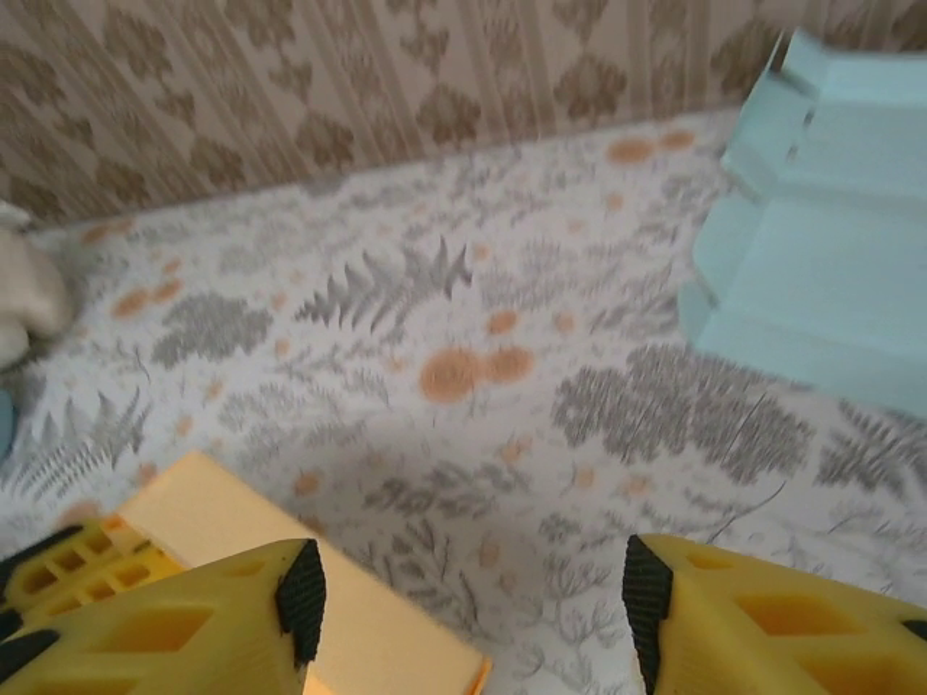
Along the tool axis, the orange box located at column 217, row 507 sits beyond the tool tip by 10.6 cm.
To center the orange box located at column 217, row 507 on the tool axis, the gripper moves 9.9 cm left and 8.0 cm down.
